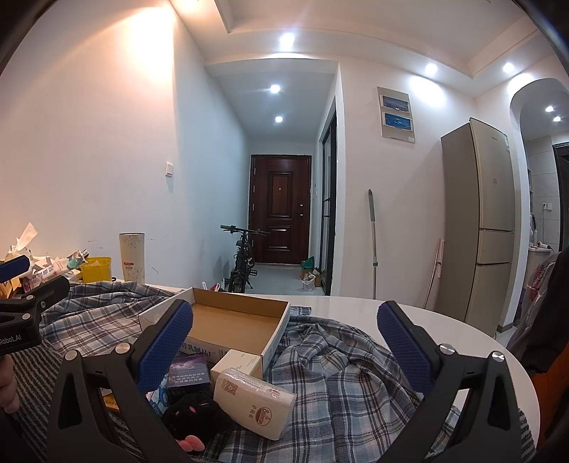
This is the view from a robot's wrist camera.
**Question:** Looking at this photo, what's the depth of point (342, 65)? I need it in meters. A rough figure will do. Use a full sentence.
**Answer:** Relative to the camera, point (342, 65) sits at a depth of 1.4m.

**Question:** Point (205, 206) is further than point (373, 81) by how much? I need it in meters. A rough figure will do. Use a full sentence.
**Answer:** Taking point (373, 81) as the reference, point (205, 206) is farther away by 0.6m.

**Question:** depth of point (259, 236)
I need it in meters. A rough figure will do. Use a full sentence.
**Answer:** The z-distance from the camera to point (259, 236) is 4.3m.

